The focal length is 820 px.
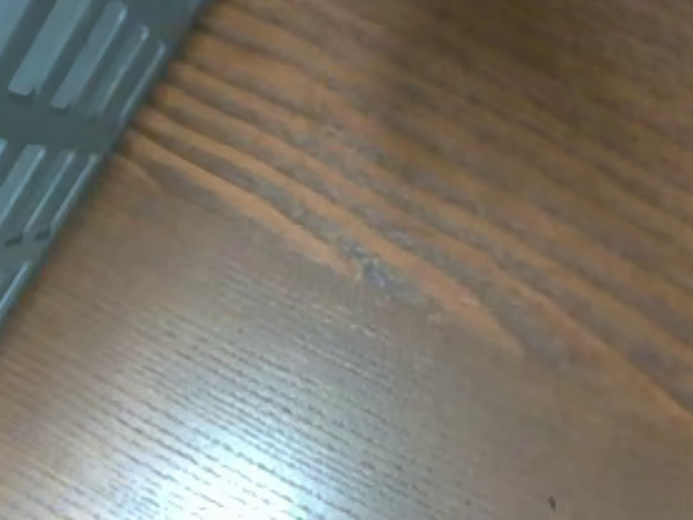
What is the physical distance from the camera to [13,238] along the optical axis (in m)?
0.236

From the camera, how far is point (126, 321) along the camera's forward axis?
279mm

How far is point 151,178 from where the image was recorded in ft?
0.914

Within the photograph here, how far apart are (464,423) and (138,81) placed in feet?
0.505

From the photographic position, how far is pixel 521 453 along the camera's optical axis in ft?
0.889

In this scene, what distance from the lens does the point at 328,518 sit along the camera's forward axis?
0.275 metres

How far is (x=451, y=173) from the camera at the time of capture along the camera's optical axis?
272mm

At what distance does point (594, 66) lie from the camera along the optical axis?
0.270 metres

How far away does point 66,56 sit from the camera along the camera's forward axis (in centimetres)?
19.2

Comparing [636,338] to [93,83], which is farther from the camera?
[636,338]

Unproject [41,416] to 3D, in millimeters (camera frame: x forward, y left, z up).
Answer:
(282, 107, -55)

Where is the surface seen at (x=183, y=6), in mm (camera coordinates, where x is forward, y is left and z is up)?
(256, 51, 80)

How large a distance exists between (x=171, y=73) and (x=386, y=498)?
16.2 cm

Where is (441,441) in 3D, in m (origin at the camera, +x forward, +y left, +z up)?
(0.273, -0.032, -0.061)

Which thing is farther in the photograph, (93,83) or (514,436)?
(514,436)

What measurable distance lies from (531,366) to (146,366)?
0.131 metres

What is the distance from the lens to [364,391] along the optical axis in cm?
27.4

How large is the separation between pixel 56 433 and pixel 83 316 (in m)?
0.043

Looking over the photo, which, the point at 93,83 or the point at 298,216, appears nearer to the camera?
the point at 93,83

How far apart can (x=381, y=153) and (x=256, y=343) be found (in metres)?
0.077

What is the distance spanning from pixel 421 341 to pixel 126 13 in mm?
138
